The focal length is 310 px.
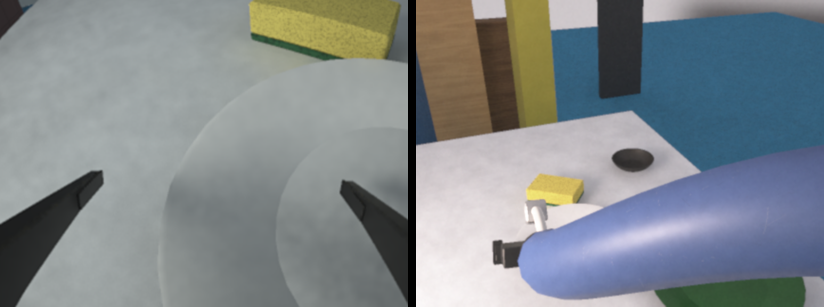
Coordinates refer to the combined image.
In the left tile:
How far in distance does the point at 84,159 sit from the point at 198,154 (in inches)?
2.92

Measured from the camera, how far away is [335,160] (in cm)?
14.0

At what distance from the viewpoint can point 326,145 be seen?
14.7 centimetres

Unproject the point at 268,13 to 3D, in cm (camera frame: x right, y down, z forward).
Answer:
(4.5, -9.8, 19.6)

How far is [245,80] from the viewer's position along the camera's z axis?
0.637ft

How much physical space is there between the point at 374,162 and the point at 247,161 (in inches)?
2.49

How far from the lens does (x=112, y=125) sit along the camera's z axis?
184mm

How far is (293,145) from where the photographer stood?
0.146 m

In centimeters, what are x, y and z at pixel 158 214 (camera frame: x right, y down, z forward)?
(-2.1, 2.8, 14.2)

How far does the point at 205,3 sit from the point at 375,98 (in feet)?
0.653

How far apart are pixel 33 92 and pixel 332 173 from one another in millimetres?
226

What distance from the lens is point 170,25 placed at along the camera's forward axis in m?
0.259

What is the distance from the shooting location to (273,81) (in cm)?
16.1

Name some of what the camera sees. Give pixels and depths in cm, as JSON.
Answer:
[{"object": "plate", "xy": [305, 257], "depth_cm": 11.4}, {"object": "sponge", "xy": [324, 21], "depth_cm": 17.4}]

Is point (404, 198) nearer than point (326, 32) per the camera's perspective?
Yes

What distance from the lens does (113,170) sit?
16.2 centimetres
